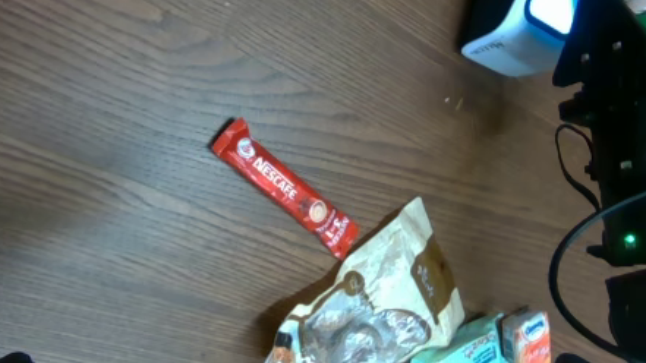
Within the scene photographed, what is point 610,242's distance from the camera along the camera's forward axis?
1.228 ft

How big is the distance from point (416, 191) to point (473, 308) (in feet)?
0.52

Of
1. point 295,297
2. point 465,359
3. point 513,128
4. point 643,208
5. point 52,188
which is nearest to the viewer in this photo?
point 52,188

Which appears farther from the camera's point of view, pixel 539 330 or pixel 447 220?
pixel 539 330

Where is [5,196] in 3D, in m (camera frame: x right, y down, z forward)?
(-0.210, 0.010, 0.297)

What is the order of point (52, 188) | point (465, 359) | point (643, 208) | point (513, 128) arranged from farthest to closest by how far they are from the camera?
point (513, 128)
point (465, 359)
point (643, 208)
point (52, 188)

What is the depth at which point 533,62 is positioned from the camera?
478 millimetres

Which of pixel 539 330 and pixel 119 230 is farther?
pixel 539 330

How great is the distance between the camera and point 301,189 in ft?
1.29

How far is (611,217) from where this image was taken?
37.3 cm

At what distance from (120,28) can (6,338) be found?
0.23m

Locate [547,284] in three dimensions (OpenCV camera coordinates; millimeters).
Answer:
(268, 125, 584)

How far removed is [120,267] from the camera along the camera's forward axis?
1.105ft

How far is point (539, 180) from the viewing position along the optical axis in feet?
1.84

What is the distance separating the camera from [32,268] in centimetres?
30.8

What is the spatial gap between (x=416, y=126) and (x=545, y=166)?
0.19 meters

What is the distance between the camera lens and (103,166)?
327 millimetres

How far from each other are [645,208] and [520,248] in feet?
0.68

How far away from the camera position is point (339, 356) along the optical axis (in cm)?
41.1

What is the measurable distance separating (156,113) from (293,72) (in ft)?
0.39

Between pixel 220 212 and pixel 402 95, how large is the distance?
20.3 cm

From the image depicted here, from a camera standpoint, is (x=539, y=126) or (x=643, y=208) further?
(x=539, y=126)

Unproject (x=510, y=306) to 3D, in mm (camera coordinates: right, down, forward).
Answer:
(214, 145, 555)
